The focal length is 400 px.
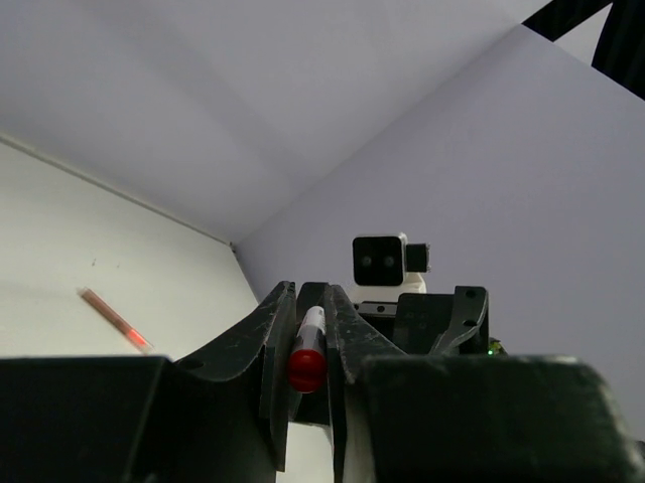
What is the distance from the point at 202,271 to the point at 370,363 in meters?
0.826

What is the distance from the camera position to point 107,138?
69.0 centimetres

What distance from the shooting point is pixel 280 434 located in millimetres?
97

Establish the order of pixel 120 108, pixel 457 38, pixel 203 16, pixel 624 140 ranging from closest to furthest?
pixel 203 16
pixel 120 108
pixel 624 140
pixel 457 38

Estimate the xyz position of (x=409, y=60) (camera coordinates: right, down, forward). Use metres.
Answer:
(0.193, -0.426, 0.895)

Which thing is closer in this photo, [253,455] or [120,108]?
[253,455]

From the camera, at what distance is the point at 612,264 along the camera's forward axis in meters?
0.754

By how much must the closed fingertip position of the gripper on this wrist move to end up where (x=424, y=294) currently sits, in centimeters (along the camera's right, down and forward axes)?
(7.7, 1.7, 13.2)

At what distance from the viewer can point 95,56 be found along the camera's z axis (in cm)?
58.0

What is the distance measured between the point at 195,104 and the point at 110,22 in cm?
18.9

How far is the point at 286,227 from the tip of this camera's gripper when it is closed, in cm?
92.9

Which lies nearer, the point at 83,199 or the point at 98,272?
the point at 98,272

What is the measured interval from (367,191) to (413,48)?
34.1 cm

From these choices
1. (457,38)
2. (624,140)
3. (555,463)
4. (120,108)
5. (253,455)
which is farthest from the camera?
(457,38)

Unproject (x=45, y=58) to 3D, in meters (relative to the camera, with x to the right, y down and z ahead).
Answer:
(-0.395, -0.267, 0.552)

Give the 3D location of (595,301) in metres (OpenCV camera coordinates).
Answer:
(0.517, 0.104, 0.748)

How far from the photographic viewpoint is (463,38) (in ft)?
3.022

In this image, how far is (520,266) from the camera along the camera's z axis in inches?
32.14

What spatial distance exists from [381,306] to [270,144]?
0.677m

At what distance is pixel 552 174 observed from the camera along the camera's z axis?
2.763 feet

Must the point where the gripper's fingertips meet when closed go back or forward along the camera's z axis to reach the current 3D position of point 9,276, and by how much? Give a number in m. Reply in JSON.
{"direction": "forward", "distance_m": 0.276}

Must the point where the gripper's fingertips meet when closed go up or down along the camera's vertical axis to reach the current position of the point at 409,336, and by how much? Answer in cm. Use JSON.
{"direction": "down", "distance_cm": 4.3}

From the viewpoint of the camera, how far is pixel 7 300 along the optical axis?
406 millimetres

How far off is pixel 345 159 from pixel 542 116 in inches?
18.73

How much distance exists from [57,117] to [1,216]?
231mm

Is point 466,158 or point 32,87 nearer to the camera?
point 32,87

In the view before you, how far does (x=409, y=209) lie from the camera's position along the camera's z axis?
94.8cm
